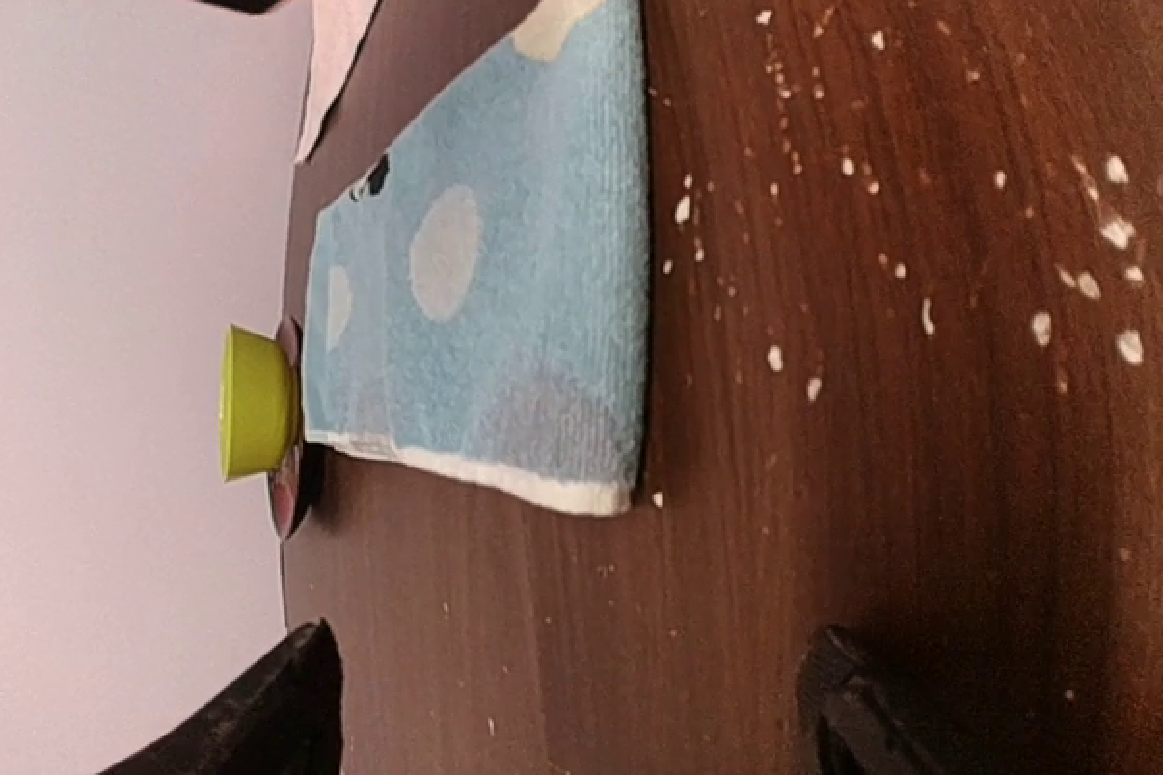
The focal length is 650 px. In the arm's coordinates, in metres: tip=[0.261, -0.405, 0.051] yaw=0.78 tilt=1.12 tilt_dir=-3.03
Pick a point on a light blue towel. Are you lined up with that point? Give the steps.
Light blue towel: pixel (479, 297)
Where the gripper would land if lowered vertically: (734, 629)
Error right in the picture ≈ -0.078 m
Error up in the picture ≈ 0.076 m
Picture right, in the arm's axes = (cos(yaw), sin(yaw)) = (cos(0.78), sin(0.78)) = (0.711, 0.703)
Picture up, in the arm's axes = (-sin(yaw), cos(yaw)) = (-0.703, 0.711)
Move = error right × picture right + error up × picture up = -0.078 × (0.711, 0.703) + 0.076 × (-0.703, 0.711) = (-0.109, -0.001) m
Target = tip + move = (0.261, -0.405) + (-0.109, -0.001) = (0.152, -0.406) m
Length of the move = √((-0.109)² + (-0.001)²) = 0.109 m
Lined up (within 0.02 m)? 0.109 ≥ 0.02, so no
